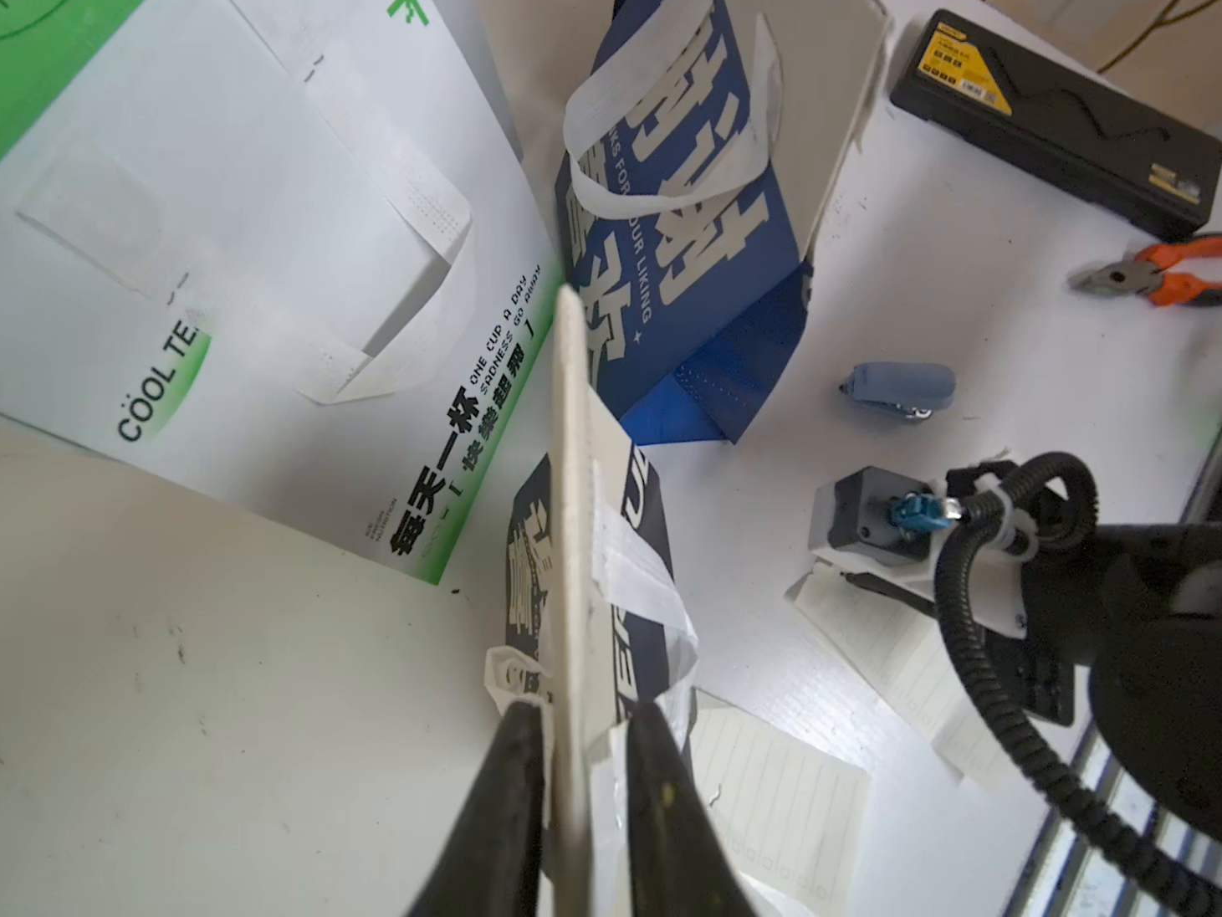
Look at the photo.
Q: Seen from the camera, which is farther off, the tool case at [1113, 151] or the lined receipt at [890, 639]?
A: tool case
